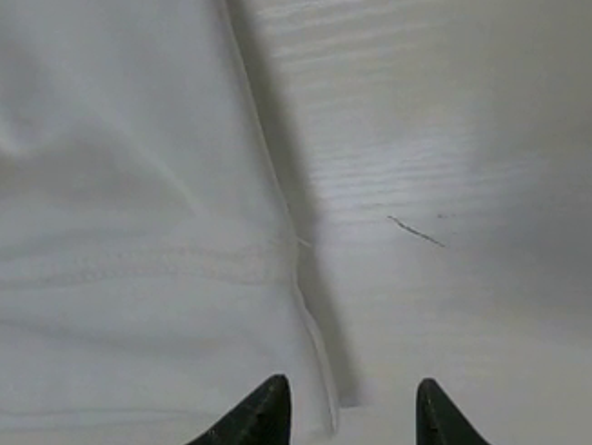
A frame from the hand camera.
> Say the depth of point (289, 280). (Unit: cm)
21.1
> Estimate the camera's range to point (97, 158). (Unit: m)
0.207
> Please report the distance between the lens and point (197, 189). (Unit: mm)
202
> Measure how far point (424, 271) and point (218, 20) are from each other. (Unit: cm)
8.3
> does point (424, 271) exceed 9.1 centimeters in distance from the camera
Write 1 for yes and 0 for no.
1
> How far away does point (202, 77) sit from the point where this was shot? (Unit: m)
0.185
